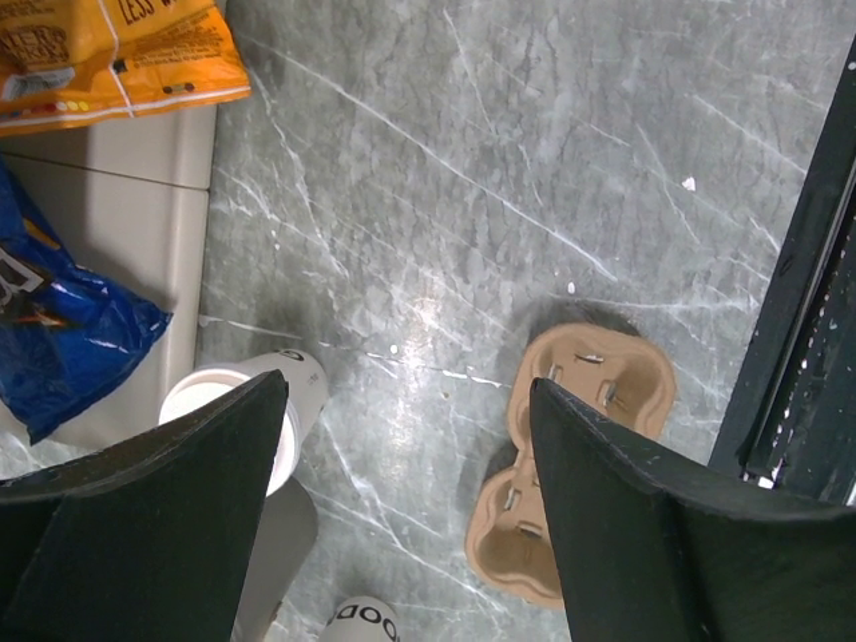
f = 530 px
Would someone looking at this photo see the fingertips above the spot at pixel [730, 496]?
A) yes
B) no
A

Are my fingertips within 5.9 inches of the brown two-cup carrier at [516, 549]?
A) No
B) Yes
A

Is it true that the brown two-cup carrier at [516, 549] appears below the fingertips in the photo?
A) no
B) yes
B

